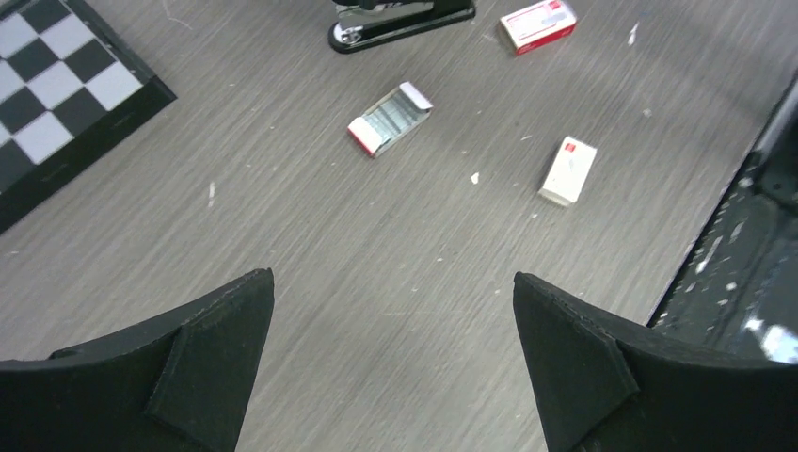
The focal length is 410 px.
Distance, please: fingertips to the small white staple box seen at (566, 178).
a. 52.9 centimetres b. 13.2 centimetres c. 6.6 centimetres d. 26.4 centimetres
d. 26.4 centimetres
